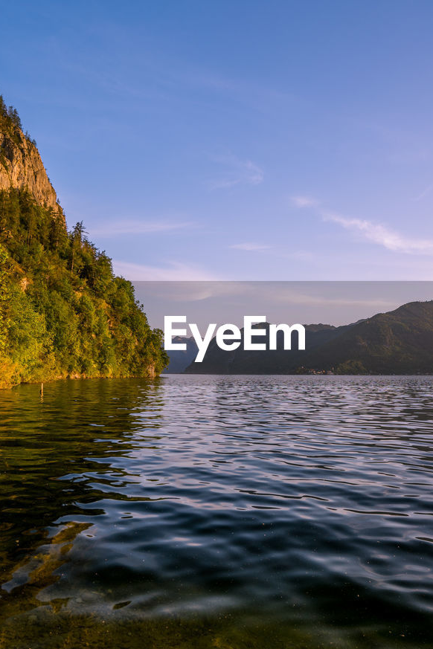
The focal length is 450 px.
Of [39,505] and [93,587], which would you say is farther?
[39,505]

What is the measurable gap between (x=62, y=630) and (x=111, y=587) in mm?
1140

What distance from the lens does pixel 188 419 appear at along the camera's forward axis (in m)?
28.3

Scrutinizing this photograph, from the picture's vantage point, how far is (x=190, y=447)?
18.2 meters

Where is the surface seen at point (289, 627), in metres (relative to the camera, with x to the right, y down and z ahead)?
(0.85, 3.58, 5.16)

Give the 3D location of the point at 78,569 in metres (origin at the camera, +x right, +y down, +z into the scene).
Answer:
(-2.06, 3.69, 6.63)

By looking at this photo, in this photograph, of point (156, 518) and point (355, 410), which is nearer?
point (156, 518)

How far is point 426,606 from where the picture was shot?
578cm

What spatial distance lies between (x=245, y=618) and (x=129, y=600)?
1.52m

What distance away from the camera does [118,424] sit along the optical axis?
945 inches

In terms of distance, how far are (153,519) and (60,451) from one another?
8.24 metres

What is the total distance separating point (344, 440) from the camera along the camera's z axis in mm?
20019

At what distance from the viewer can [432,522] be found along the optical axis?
9.23 metres

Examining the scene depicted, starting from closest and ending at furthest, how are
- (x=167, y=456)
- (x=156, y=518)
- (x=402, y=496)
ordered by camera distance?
1. (x=156, y=518)
2. (x=402, y=496)
3. (x=167, y=456)

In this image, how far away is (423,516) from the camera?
9624 mm

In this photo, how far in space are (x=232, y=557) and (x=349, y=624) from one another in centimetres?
249

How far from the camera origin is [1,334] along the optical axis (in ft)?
130

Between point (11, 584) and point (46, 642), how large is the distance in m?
1.75

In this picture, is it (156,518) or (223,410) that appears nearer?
(156,518)

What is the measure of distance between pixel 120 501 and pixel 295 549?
4535 mm

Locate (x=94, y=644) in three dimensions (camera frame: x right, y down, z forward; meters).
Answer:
(-1.30, 3.43, 4.71)

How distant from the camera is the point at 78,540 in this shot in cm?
785

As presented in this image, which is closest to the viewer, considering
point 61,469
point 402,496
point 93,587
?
point 93,587
